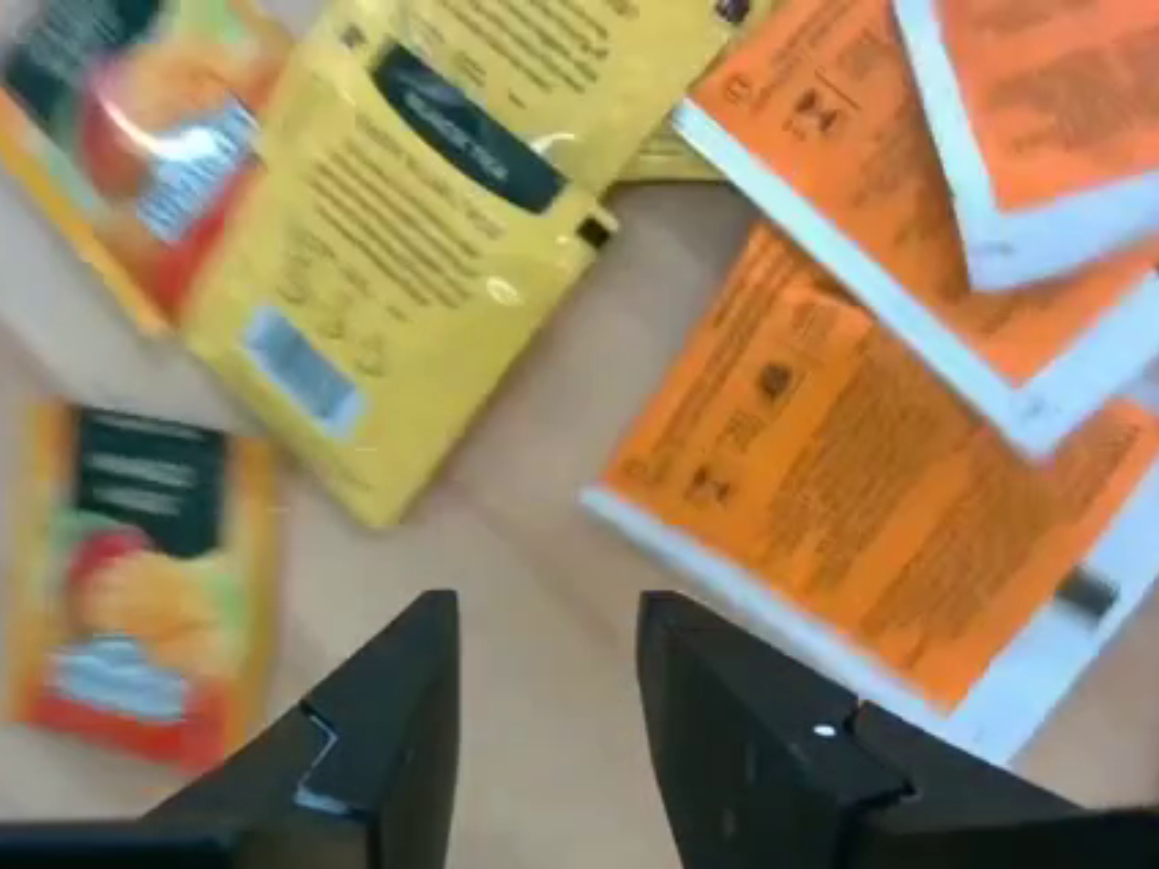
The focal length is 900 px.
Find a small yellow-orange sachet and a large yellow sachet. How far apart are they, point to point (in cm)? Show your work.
Small yellow-orange sachet: pixel (132, 572), depth ~ 19.5 cm
Large yellow sachet: pixel (430, 189), depth ~ 16.2 cm
Offset across the image ~ 9.9 cm
Depth offset = 19.5 - 16.2 = 3.3 cm
Total distance = sqrt(offset across the image**2 + depth offset**2) = sqrt(9.9**2 + 3.3**2) = 10.4 cm
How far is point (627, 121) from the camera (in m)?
0.153
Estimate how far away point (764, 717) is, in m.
0.073
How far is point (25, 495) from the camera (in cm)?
20.6
